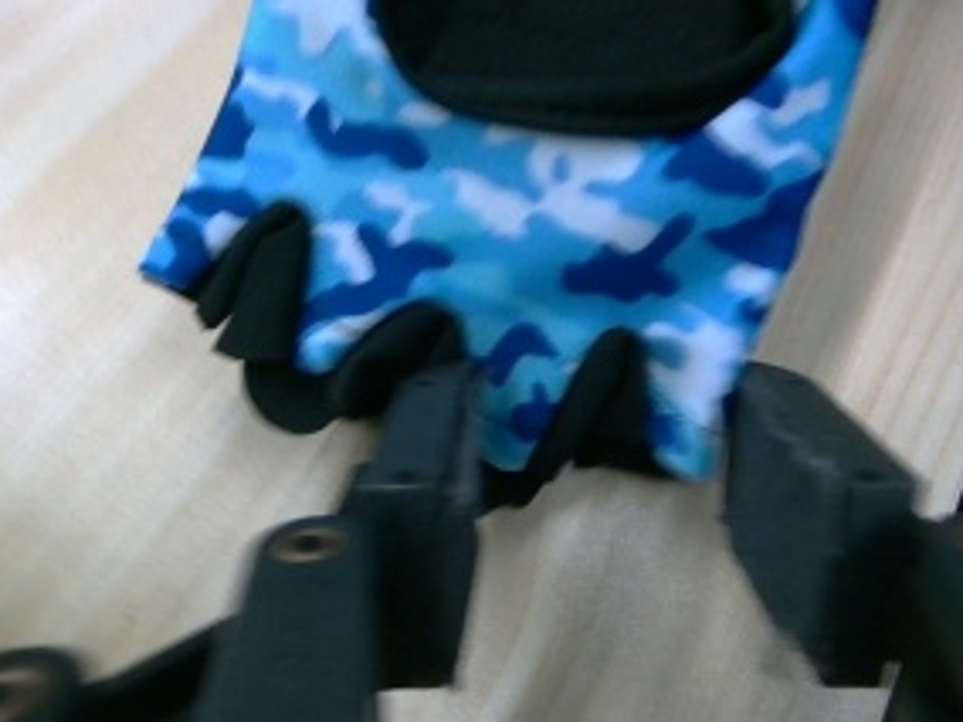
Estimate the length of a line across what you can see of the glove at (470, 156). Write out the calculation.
Actual size ≈ 8.3 cm
Endpoints: (236, 76), (788, 266)
Size in pixels = √((788 − 236)² + (266 − 76)²) = 584 px
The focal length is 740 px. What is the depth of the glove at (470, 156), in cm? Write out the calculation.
Distance from the camera = focal length × actual size ÷ size in pixels = 740 × 8.3 ÷ 584 = 10.5 cm
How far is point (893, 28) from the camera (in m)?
0.159
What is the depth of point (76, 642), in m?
0.114
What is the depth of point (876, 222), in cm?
13.7
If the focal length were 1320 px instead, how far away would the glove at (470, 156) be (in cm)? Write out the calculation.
Distance from the camera = focal length × actual size ÷ size in pixels = 1320 × 8.3 ÷ 584 = 18.8 cm
